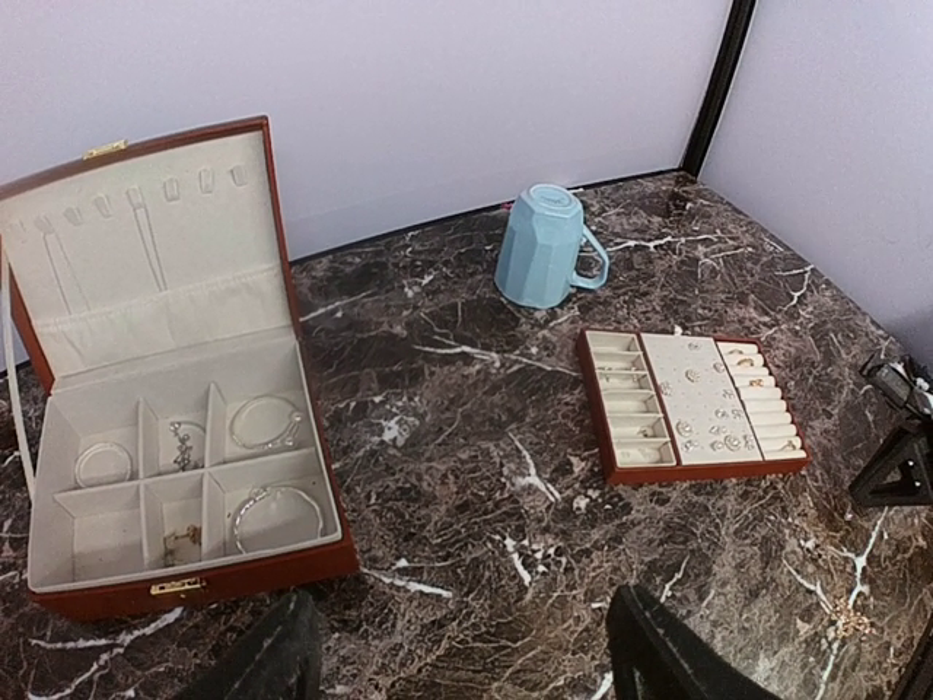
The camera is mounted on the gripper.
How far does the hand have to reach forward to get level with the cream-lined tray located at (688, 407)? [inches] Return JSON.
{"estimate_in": 11.6}
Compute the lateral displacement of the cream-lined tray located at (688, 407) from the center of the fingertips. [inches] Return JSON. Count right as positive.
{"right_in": 8.1}
